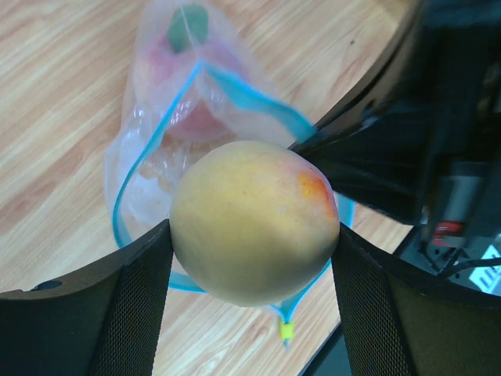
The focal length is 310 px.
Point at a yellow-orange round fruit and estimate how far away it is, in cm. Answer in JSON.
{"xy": [254, 219], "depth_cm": 11.1}
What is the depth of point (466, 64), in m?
0.078
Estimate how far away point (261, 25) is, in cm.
26.3
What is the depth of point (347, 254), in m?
0.120
